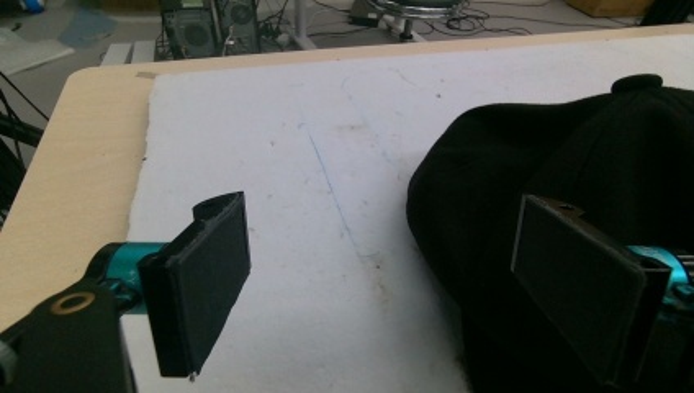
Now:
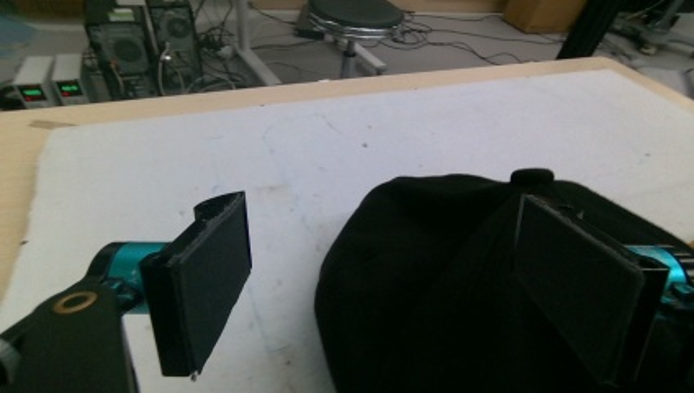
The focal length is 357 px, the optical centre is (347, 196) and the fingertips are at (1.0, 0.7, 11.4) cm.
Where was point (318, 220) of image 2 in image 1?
[398, 154]
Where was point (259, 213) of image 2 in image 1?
[341, 147]
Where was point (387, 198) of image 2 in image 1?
[475, 121]
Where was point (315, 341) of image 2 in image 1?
[402, 251]
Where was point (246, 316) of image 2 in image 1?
[336, 227]
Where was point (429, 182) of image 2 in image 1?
[519, 105]
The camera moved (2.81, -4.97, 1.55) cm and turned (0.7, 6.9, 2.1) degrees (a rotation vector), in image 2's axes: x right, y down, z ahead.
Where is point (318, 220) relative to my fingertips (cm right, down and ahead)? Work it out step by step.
In image 1: (398, 154)
Lens distortion: small
Corrected for the turn = (398, 154) rotated by (-0.7, -6.9, -2.1) degrees = (353, 158)
Disparity in y = 158 - 220 = -62 px
Pixels from centre = 158 - 196 = -38 px
Depth = (focal length * move down - pixels from centre * move ahead) / disparity = (357 * (-4.97) - (-38) * 1.55) / (-62) = (-1774.29 - (-58.9)) / (-62) = -1715.39 / (-62) = 27.7 cm
Right of the camera = (x - centre x) * depth / focal length = (318 - 347) * 27.7 / 357 = -2.3 cm
Down from the camera = (y - centre y) * depth / focal length = (220 - 196) * 27.7 / 357 = 1.9 cm
From the fingertips = (right, down, depth) - fingertips = (-2.3, 1.9, 27.7) - (1.0, 0.7, 11.4) = (-3.3, 1.2, 16.3) cm
If I closed now, would that point be between the fingertips? no
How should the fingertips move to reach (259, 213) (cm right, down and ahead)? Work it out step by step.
In image 1: (341, 147)
Lens distortion: small
Corrected for the turn = (341, 147) rotated by (-0.7, -6.9, -2.1) degrees = (296, 152)
Disparity in y = 152 - 213 = -61 px
Pixels from centre = 152 - 196 = -44 px
Depth = (focal length * move down - pixels from centre * move ahead) / disparity = (357 * (-4.97) - (-44) * 1.55) / (-61) = (-1774.29 - (-68.2)) / (-61) = -1706.09 / (-61) = 28.0 cm
Right of the camera = (x - centre x) * depth / focal length = (259 - 347) * 28.0 / 357 = -6.9 cm
Down from the camera = (y - centre y) * depth / focal length = (213 - 196) * 28.0 / 357 = 1.3 cm
From the fingertips = (right, down, depth) - fingertips = (-6.9, 1.3, 28.0) - (1.0, 0.7, 11.4) = (-7.9, 0.6, 16.6) cm
If I closed now, would that point be between the fingertips? no
